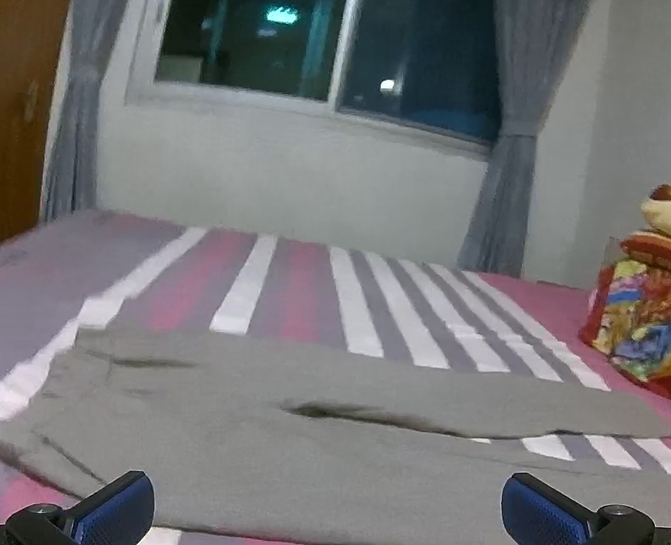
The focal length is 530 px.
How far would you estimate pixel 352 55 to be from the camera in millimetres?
2324

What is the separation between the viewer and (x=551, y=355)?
96.7 centimetres

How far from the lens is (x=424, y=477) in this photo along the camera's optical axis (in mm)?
487

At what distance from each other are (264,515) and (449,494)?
18.4 centimetres

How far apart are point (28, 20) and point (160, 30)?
67.2cm

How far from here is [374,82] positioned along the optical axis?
7.737 feet

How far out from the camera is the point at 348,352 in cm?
77.6

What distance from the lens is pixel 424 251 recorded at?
2.467 m

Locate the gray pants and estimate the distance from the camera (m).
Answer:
[301, 448], 0.498 m

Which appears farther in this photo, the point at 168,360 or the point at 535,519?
the point at 168,360

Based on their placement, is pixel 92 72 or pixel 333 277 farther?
pixel 92 72

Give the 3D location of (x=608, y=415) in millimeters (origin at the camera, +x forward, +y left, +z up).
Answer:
(728, -425, -209)

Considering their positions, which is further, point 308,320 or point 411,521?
point 308,320

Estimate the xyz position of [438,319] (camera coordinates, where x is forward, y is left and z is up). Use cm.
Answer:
(106.3, -20.9, -9.2)

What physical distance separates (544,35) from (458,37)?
411 millimetres

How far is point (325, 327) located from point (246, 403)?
12.66 inches

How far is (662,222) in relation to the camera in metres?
1.048

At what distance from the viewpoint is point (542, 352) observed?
0.966 meters
